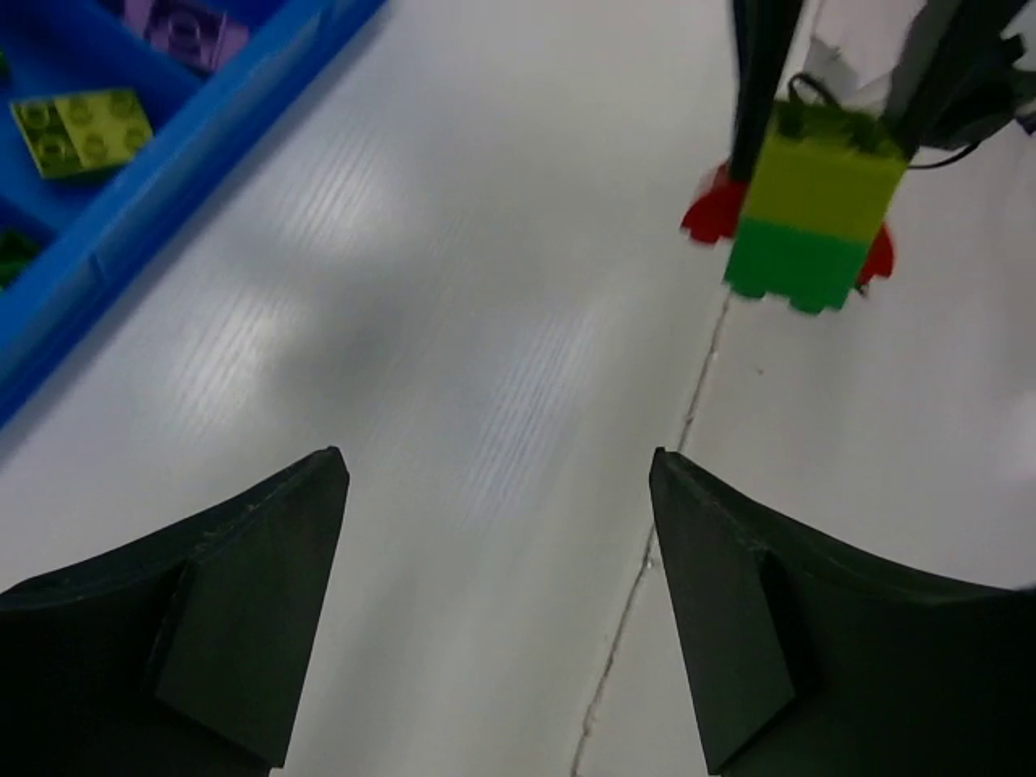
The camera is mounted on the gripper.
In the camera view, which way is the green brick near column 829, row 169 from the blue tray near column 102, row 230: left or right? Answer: right
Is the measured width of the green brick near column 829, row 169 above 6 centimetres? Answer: no
